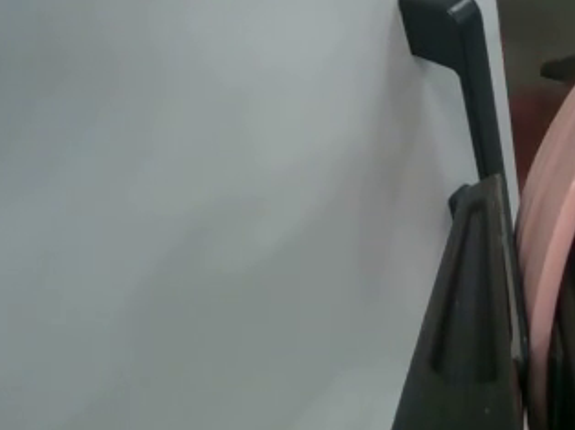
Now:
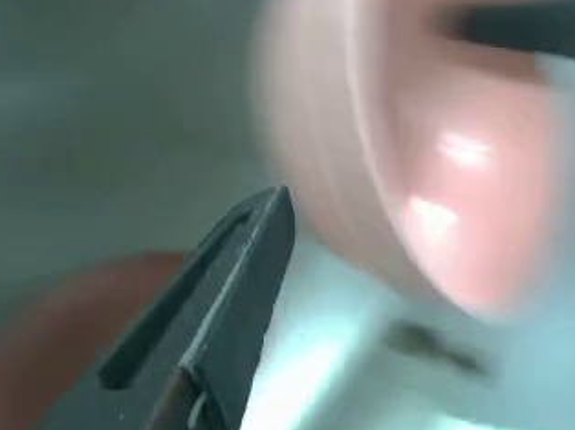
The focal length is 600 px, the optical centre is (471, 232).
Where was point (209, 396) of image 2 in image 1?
on the gripper
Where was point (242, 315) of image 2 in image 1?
on the gripper
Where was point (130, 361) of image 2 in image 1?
on the gripper
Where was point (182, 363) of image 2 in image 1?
on the gripper
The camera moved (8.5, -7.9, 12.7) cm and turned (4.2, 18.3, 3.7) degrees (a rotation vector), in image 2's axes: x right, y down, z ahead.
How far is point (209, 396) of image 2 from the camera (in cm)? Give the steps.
Match in image 1: it moves with the camera, so can't triangulate
Depth by eye ≈ 8.6 cm
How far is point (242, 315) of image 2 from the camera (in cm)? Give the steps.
Match in image 1: it moves with the camera, so can't triangulate
Depth by eye ≈ 9.9 cm
